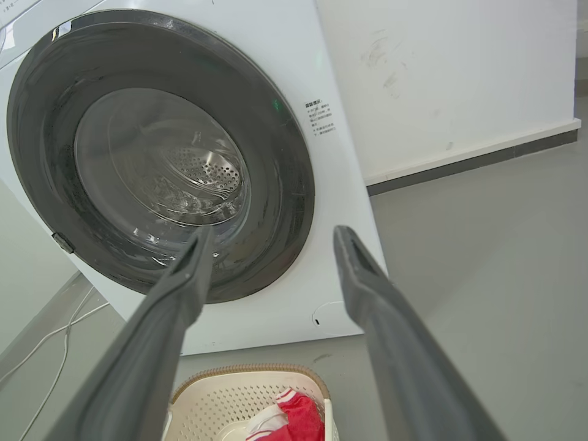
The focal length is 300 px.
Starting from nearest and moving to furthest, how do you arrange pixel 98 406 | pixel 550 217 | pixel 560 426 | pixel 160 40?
pixel 98 406
pixel 160 40
pixel 560 426
pixel 550 217

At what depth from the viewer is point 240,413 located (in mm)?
590

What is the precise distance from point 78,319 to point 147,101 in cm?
110.7

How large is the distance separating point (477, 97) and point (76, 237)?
1.103m

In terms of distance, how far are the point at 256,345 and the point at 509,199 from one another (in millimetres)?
788

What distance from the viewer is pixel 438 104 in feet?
3.108

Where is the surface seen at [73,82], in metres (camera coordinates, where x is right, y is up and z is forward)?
(-0.293, 0.184, 0.370)

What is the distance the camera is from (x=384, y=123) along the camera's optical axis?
98.8 centimetres

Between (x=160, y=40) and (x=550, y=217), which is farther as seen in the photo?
(x=550, y=217)

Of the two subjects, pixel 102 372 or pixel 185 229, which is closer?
pixel 102 372

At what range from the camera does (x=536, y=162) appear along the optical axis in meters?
0.965

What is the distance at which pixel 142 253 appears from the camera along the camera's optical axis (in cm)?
55.8

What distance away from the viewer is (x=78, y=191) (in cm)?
49.1

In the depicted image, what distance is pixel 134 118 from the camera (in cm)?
44.5

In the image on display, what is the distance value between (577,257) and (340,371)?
1.836ft

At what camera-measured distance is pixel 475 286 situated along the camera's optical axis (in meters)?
0.700

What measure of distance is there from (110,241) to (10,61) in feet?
1.030

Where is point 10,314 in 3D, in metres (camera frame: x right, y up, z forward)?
(-1.043, -0.349, 1.007)

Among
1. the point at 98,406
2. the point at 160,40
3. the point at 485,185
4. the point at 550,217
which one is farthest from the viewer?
the point at 485,185

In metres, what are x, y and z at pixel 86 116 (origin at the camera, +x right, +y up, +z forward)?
(-0.313, 0.158, 0.424)

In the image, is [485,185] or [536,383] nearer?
[536,383]

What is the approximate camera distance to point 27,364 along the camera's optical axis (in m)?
1.003

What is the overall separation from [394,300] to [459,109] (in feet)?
3.468
